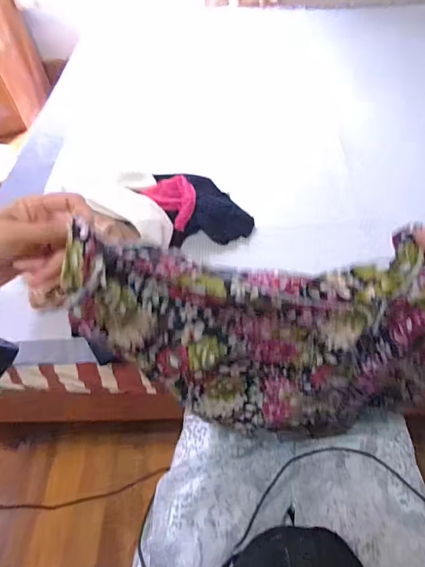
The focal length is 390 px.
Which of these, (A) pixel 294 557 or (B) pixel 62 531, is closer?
(A) pixel 294 557

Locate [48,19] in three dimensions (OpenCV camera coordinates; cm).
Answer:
(-85.4, -138.6, 215.0)

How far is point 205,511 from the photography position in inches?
23.50

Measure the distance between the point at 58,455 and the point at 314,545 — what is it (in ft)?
2.958

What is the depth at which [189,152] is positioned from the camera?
3.979 feet

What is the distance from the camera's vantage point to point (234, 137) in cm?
125.8

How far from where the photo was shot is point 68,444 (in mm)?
1185

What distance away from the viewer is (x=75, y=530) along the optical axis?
1.059 m

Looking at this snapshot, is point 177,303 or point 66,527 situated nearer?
point 177,303

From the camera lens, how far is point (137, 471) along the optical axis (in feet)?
3.751

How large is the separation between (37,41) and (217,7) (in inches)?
39.08

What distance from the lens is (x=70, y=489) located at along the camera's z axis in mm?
1125

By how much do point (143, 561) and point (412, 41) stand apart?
1828 millimetres

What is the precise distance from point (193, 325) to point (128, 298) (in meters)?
0.093

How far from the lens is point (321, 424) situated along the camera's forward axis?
732mm

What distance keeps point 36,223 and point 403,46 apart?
1.643 meters

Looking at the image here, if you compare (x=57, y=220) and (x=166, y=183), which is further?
(x=166, y=183)

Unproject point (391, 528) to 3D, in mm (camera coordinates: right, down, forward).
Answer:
(259, 355, 553)

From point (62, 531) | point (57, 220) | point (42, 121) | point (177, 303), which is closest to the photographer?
point (57, 220)

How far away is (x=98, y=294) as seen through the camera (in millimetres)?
389

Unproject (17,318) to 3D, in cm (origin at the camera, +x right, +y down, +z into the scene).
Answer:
(-43.4, 7.8, 92.5)

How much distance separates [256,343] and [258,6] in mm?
1972

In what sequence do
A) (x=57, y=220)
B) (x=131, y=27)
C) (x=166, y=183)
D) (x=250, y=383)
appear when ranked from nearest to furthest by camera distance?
(x=57, y=220), (x=250, y=383), (x=166, y=183), (x=131, y=27)
